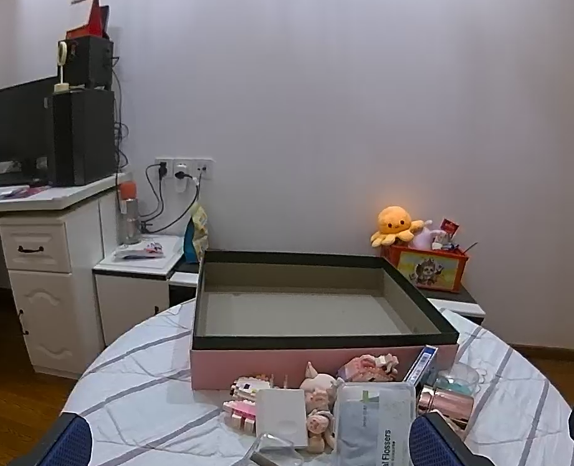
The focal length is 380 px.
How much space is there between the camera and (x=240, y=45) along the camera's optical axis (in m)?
1.422

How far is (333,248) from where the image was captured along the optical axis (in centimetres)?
163.0

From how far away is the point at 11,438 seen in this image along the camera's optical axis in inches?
35.45

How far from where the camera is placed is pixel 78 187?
1206mm

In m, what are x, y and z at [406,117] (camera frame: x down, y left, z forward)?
(-0.486, -0.488, 1.481)

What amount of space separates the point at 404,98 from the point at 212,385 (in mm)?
1438

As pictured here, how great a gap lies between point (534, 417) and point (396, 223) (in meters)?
1.131

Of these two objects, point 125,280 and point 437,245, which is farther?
point 437,245

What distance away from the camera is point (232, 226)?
1619 mm

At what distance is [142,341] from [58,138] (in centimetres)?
113.0

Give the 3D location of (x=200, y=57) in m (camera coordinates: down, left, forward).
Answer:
(-0.735, 0.326, 1.434)

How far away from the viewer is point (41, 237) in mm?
1081

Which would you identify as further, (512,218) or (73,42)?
(512,218)

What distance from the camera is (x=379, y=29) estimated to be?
1387 millimetres

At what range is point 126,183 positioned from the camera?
4.815 ft

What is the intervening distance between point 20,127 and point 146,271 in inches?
36.07

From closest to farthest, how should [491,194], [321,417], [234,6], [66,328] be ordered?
[321,417], [66,328], [234,6], [491,194]

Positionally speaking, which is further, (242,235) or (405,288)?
(242,235)

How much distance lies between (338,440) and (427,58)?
5.142 ft

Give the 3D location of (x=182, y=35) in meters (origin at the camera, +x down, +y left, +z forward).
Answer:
(-0.842, 0.398, 1.409)

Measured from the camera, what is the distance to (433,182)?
1.543 m

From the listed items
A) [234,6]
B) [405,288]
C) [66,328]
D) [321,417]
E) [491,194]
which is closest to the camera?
[321,417]

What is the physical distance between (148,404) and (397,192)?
1.427 m
